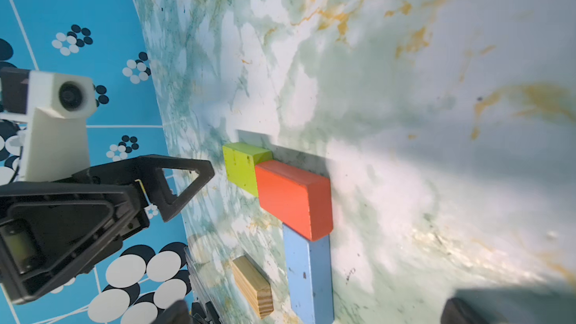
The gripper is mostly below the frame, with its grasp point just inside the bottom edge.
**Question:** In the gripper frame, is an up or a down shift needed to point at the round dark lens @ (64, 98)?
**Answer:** up

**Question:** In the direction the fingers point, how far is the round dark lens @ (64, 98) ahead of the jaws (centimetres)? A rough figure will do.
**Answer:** 14

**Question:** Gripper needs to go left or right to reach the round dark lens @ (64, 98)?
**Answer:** left

